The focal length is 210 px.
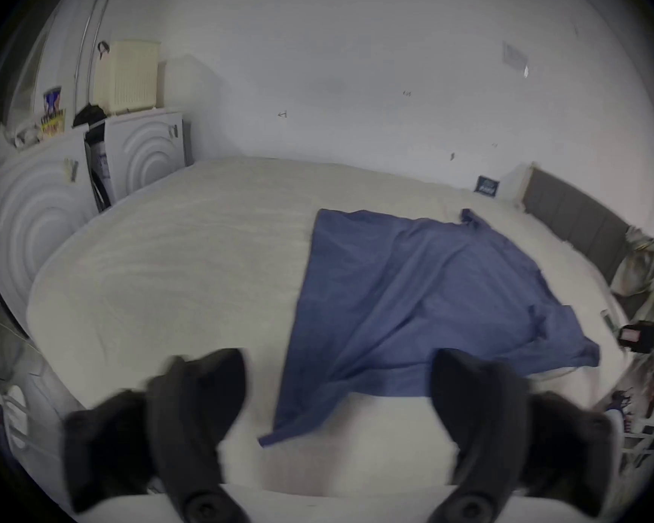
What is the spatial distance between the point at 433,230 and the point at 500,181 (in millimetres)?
1083

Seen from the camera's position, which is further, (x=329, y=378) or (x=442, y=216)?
(x=442, y=216)

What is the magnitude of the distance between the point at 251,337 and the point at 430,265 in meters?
0.328

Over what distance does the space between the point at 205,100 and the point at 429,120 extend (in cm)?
130.2

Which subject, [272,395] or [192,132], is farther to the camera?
[192,132]

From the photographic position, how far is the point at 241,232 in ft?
1.369

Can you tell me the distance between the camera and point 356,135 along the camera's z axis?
3.286 ft

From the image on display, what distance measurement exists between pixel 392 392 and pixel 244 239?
359 millimetres

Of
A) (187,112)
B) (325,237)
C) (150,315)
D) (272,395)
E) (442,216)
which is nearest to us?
(272,395)

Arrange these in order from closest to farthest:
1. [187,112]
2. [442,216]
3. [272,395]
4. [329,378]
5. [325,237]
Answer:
1. [272,395]
2. [329,378]
3. [325,237]
4. [442,216]
5. [187,112]

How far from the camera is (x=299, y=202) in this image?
0.555 meters

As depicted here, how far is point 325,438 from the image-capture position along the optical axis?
6.44 inches

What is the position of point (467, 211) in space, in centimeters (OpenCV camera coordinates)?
(45.7, -15.9, 59.1)

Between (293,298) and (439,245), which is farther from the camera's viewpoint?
(439,245)

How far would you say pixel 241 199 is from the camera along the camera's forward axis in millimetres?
545

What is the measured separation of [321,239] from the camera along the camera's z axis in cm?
41.3

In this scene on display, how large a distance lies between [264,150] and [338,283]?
3.548 ft

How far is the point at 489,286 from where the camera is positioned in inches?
13.55

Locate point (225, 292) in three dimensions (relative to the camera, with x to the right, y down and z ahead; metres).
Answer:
(-0.149, 0.047, 0.293)

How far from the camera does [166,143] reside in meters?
0.810

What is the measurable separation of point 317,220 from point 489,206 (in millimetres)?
916

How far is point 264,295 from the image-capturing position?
0.299 m

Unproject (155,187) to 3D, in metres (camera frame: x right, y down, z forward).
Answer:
(-0.654, -0.270, 0.612)
